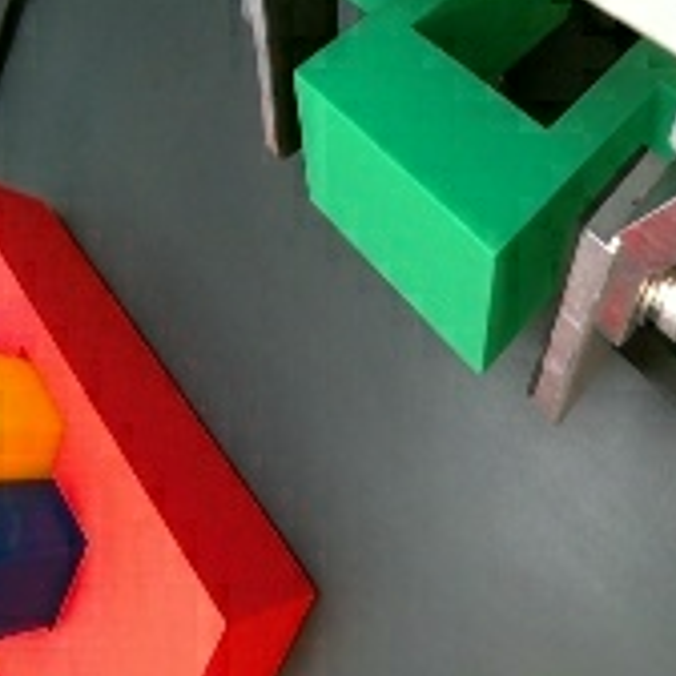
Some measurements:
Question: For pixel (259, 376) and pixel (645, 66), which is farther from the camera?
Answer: pixel (259, 376)

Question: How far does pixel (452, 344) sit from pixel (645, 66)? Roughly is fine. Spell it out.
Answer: six centimetres

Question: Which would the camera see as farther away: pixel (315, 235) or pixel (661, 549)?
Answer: pixel (315, 235)

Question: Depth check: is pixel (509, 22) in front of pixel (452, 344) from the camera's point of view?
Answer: no

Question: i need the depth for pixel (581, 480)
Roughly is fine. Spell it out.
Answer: nineteen centimetres

